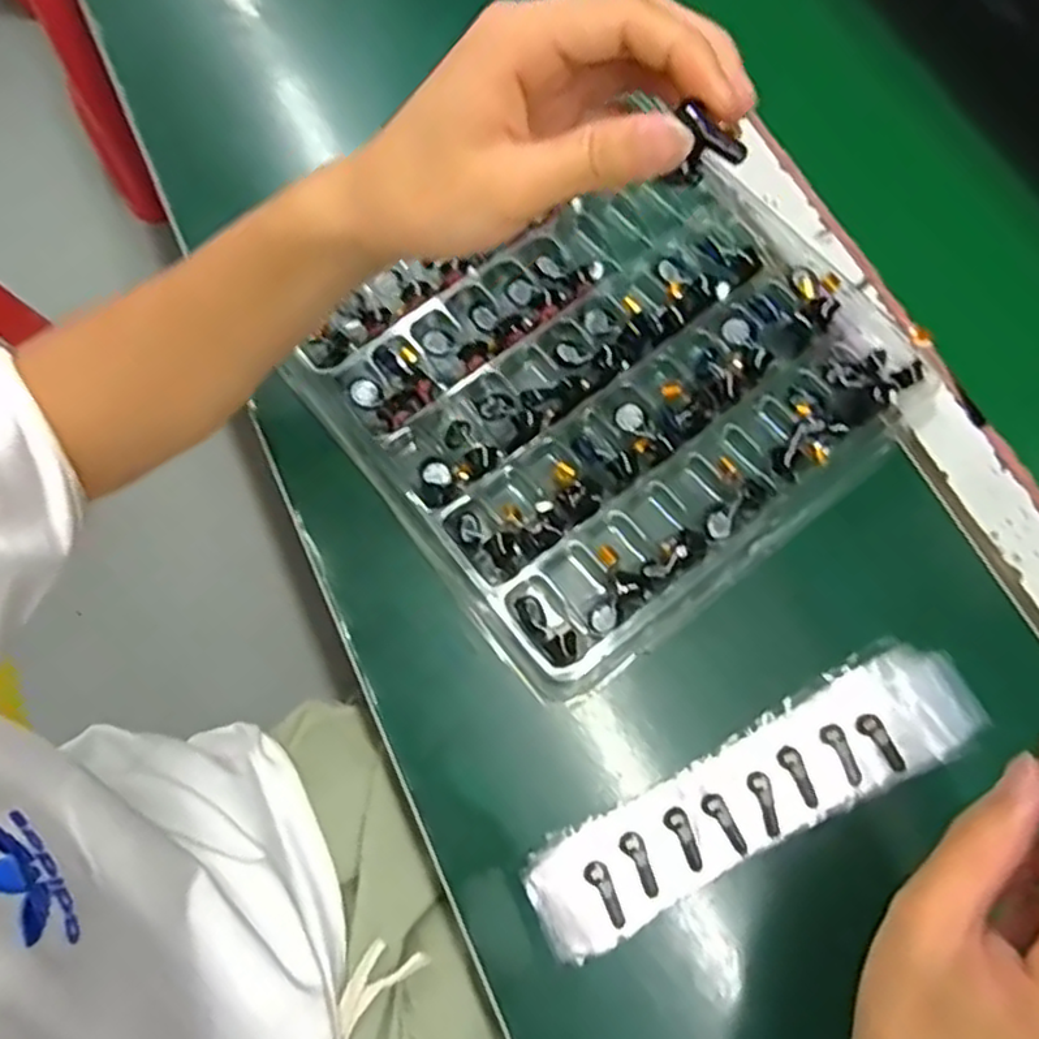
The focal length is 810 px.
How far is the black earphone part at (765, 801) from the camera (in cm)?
35.2
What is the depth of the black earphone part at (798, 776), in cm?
35.7
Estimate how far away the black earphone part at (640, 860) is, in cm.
34.3
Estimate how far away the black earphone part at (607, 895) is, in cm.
34.0
